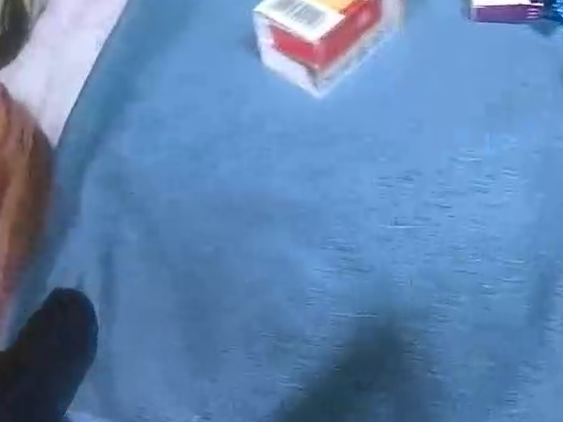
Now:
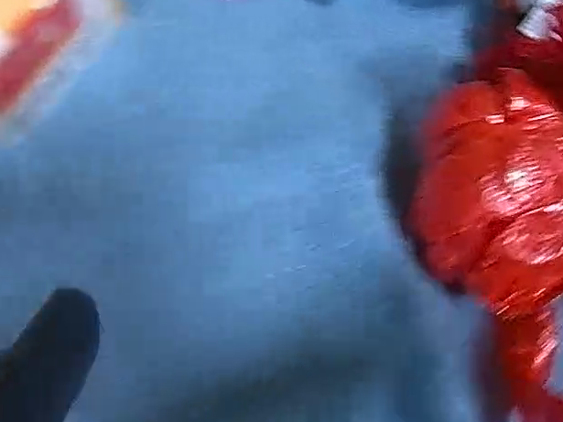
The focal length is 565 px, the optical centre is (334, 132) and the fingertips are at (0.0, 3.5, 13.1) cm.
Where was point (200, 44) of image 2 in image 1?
[459, 47]
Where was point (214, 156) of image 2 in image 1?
[476, 120]
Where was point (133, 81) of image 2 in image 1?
[410, 65]
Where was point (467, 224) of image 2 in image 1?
out of view
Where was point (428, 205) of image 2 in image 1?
out of view
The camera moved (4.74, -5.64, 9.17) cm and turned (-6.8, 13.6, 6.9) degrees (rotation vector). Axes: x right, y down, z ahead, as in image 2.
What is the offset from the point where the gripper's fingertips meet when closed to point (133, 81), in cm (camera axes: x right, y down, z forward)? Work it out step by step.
Same point in image 1: (410, 65)
Lens distortion: too large to triangulate
Estimated depth ~ 22.8 cm
Right of the camera ~ -8.5 cm
Down from the camera ~ -2.2 cm
Offset = (right, down, depth) - fingertips = (-8.5, -2.2, 22.8) - (0.0, 3.5, 13.1) = (-8.5, -5.7, 9.7) cm
Between the fingers? no
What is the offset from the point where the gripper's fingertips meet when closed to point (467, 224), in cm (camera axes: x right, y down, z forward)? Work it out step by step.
Same point in image 1: out of view, so can't triangulate
Estimated depth ~ 17.4 cm
Right of the camera = (x - centre x) * depth / focal length = (467 - 334) * 17.4 / 565 = 4.1 cm
Down from the camera = (y - centre y) * depth / focal length = (224 - 132) * 17.4 / 565 = 2.8 cm
Offset = (right, down, depth) - fingertips = (4.1, 2.8, 17.4) - (0.0, 3.5, 13.1) = (4.1, -0.7, 4.3) cm
Between the fingers? no
